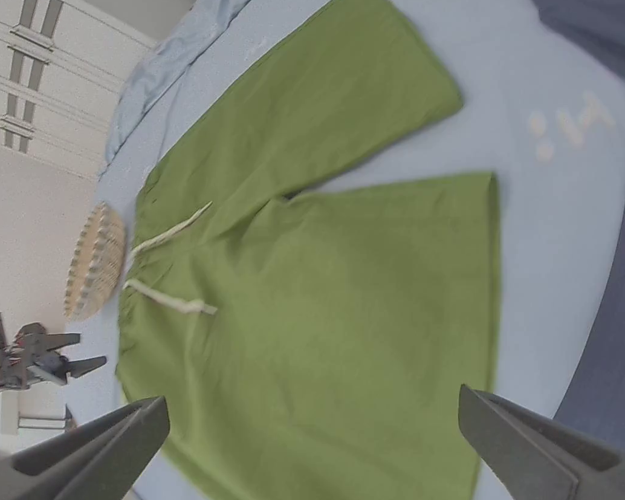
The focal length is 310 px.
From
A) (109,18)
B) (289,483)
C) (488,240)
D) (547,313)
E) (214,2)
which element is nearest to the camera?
(547,313)

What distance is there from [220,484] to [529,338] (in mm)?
253

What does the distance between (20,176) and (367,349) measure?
3210 mm

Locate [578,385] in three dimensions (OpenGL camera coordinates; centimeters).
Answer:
(12.0, -6.1, -10.9)

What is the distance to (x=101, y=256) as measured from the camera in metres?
0.512

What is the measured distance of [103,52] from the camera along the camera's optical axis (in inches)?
44.39

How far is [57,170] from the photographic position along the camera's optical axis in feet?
7.345

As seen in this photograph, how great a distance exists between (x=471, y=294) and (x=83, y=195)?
326.5 cm

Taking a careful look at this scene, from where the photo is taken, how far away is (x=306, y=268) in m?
0.220

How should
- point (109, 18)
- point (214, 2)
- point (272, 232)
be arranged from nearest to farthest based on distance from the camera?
point (272, 232), point (214, 2), point (109, 18)

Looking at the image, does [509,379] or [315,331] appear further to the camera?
[315,331]

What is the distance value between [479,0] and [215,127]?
1.056 feet

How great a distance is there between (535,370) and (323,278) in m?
0.136

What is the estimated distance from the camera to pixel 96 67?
1.195 m

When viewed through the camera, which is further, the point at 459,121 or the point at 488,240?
the point at 459,121

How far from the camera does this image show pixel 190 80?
0.626 m

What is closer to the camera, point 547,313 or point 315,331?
point 547,313

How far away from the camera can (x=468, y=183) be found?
6.35 inches

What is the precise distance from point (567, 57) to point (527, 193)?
0.320 feet

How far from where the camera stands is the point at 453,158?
0.182 meters

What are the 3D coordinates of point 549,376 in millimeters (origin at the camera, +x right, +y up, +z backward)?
(112, -60, -121)

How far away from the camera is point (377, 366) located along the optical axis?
6.84 inches

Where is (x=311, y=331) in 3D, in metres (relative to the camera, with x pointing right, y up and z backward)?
(-0.001, -0.055, -0.208)
